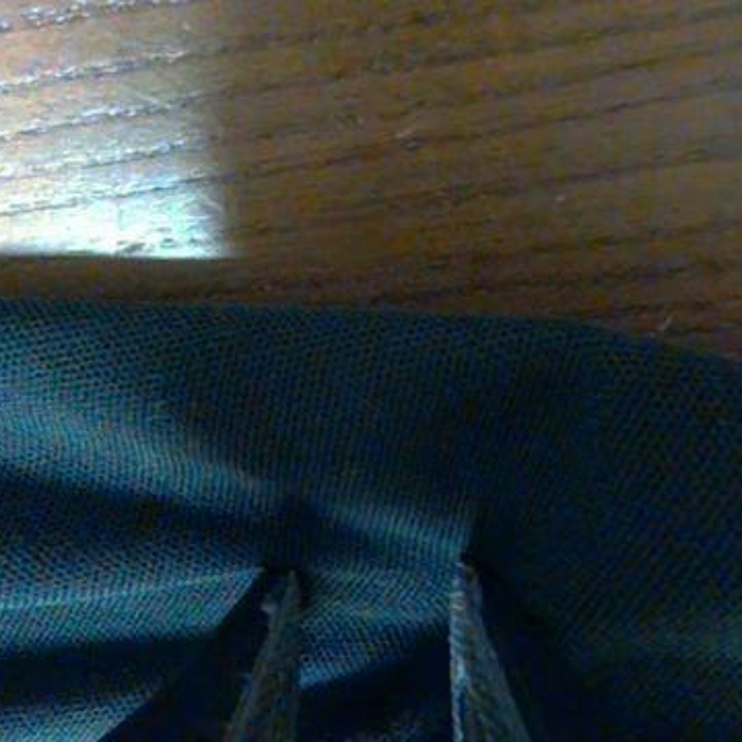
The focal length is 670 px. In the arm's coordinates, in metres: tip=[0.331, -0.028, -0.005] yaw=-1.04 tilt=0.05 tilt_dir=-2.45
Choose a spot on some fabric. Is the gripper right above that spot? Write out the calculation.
Fabric: pixel (27, 473)
Spot straight below the gripper: (375, 611)
Gap right in the picture ≈ -0.045 m
Gap up in the picture ≈ 0.022 m
Picture right, in the arm's axes = (cos(yaw), sin(yaw)) = (cos(-1.04), sin(-1.04)) = (0.506, -0.862)
Picture up, in the arm's axes = (-sin(yaw), cos(yaw)) = (0.862, 0.506)
Move = gap right × picture right + gap up × picture up = -0.045 × (0.506, -0.862) + 0.022 × (0.862, 0.506) = (-0.004, 0.050) m
Target = tip + move = (0.331, -0.028) + (-0.004, 0.050) = (0.327, 0.022) m
Distance to move = √((-0.004)² + 0.050²) = 0.050 m
Lined up (within 0.02 m)? 0.050 ≥ 0.02, so no
